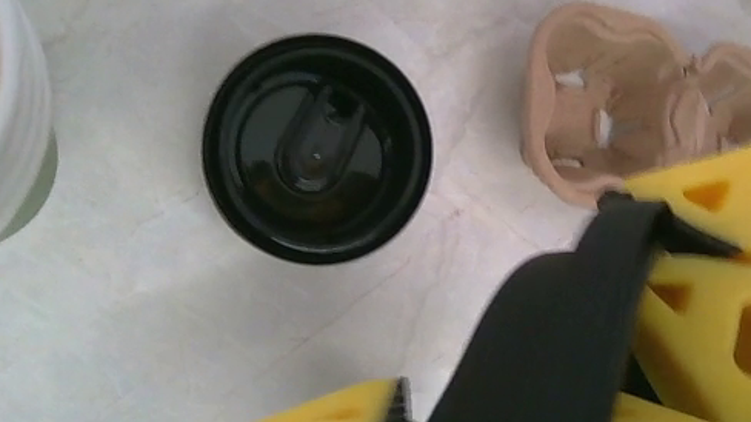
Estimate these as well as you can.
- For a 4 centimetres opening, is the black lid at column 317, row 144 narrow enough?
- nope
